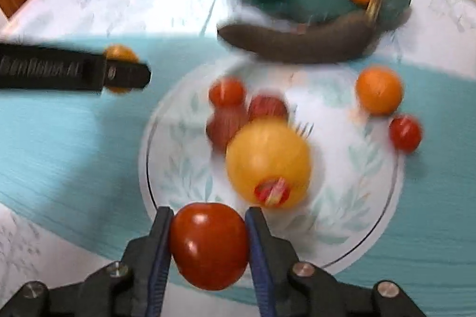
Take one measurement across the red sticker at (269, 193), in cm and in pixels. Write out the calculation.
Real size ≈ 1.9 cm
Opposite edges: (256, 196), (290, 189)
Size in pixels = √((290 − 256)² + (196 − 189)²) = 35 px
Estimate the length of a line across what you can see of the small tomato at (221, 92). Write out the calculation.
Real size ≈ 2.9 cm
Opposite edges: (208, 94), (246, 91)
Size in pixels = √((246 − 208)² + (94 − 91)²) = 38 px
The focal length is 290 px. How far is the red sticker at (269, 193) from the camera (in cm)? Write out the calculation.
Distance from the camera = focal length × real size ÷ size in pixels = 290 × 1.9 ÷ 35 = 15.7 cm
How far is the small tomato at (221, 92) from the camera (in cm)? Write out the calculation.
Distance from the camera = focal length × real size ÷ size in pixels = 290 × 2.9 ÷ 38 = 22.1 cm
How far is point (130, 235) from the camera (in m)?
0.189
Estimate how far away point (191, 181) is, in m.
0.203
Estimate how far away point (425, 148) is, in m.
0.179
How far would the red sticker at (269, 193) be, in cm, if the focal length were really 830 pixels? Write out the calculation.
Distance from the camera = focal length × real size ÷ size in pixels = 830 × 1.9 ÷ 35 = 45.1 cm
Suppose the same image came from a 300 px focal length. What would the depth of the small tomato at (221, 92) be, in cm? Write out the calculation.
Distance from the camera = focal length × real size ÷ size in pixels = 300 × 2.9 ÷ 38 = 22.9 cm
